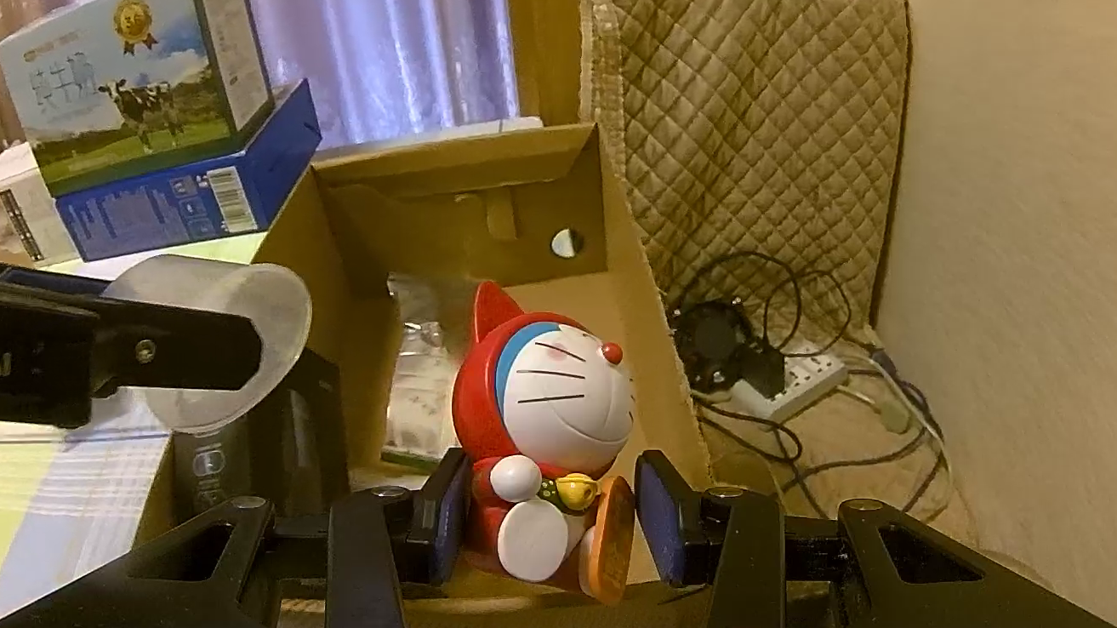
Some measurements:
Seen from behind a backlit sign showing this photo, does the toy appear to the right or left of the barcode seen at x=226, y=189? Format: JSON
Answer: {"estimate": "left"}
Compared with panning left, does panning the camera right carry more or less chance of the barcode blocking the middle of the view? Format: JSON
Answer: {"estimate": "less"}
A graduated filter darkens the photo progressively toward its top edge. Which of the toy or the barcode gets darkened more? Format: JSON
Answer: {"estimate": "the barcode"}
Sorting items by how far they are from the camera, farthest first, does the toy come after the barcode? Format: JSON
Answer: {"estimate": "yes"}
In a camera coordinate system whose z axis points into the scene, would the toy sit at a lower z than the barcode? Format: JSON
Answer: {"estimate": "yes"}
